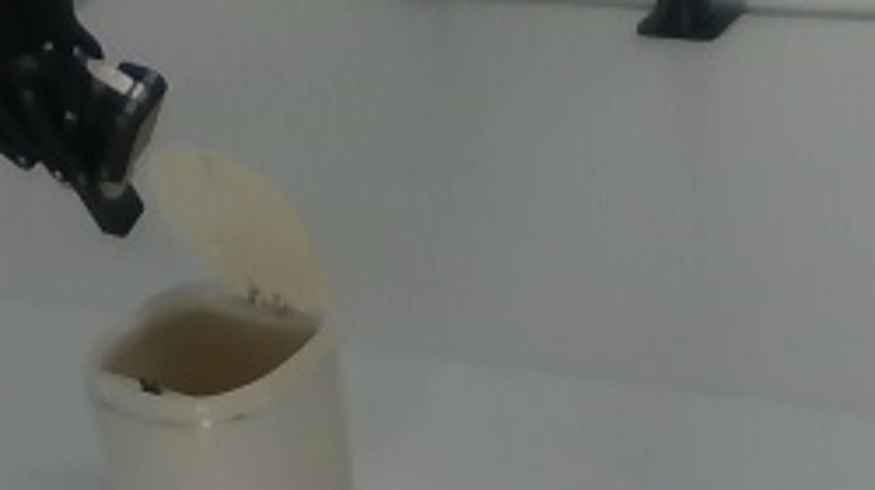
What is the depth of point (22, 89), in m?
0.919
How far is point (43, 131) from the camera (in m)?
0.945
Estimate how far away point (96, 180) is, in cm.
96.9
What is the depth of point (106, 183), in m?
0.978
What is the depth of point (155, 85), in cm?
92.0
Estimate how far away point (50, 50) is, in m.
0.904
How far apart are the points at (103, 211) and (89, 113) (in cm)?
5.4
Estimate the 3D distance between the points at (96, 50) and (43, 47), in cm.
2.4
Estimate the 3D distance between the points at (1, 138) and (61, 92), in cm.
6.6
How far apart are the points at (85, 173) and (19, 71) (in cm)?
6.2
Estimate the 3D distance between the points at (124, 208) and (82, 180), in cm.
2.3
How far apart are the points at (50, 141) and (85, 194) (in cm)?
4.3
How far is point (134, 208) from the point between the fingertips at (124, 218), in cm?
1.8
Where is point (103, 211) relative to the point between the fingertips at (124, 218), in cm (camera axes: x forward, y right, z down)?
-1.9, -0.7, -0.1
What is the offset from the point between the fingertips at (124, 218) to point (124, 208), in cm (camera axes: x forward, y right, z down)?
-2.2, 0.3, -0.2
